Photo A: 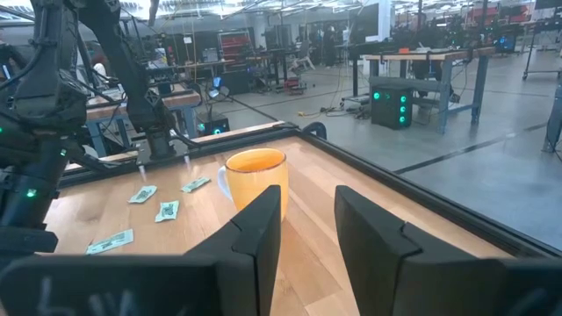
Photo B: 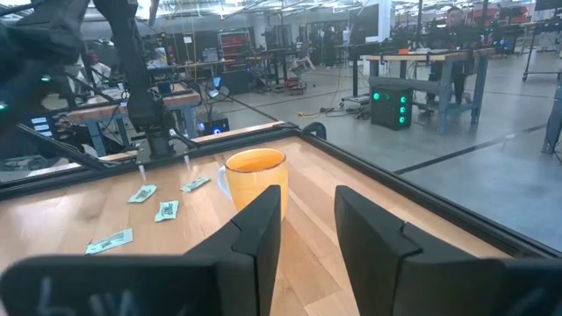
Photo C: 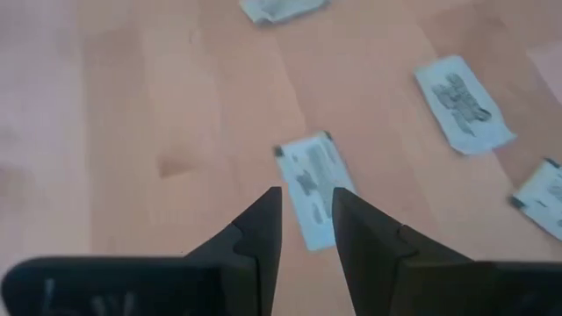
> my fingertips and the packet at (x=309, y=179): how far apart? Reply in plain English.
Estimated at 0.050 m.
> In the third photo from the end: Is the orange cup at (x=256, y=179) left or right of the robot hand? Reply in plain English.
Left, that's it.
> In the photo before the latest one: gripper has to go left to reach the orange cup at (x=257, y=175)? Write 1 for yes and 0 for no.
1
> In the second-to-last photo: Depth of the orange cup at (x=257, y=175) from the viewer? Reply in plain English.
0.371 m from the camera.
